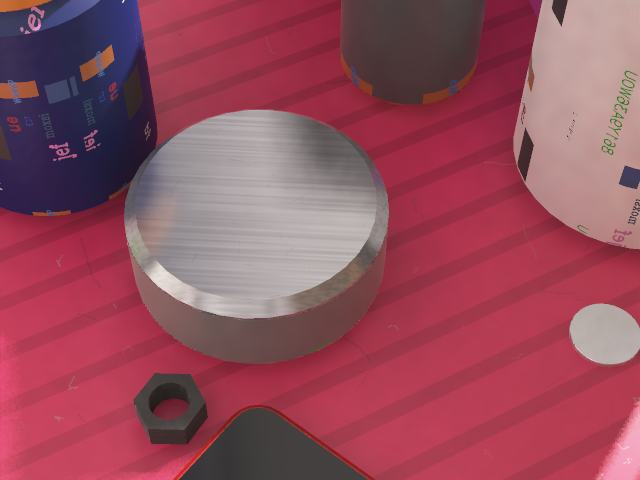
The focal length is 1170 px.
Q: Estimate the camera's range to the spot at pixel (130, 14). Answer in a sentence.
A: The spot at pixel (130, 14) has a depth from the camera of 36.7 centimeters.
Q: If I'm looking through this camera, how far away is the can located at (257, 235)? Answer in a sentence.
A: From the lens, the can located at (257, 235) is about 36.3 centimeters away.
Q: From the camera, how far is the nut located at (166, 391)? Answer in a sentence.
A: Relative to the camera, the nut located at (166, 391) sits at a depth of 36.4 centimeters.
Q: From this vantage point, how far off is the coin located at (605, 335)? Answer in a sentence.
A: Relative to the camera, the coin located at (605, 335) sits at a depth of 38.1 centimeters.
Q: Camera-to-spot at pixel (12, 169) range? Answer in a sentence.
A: The photo places the spot at pixel (12, 169) at a depth of 38.4 centimeters.
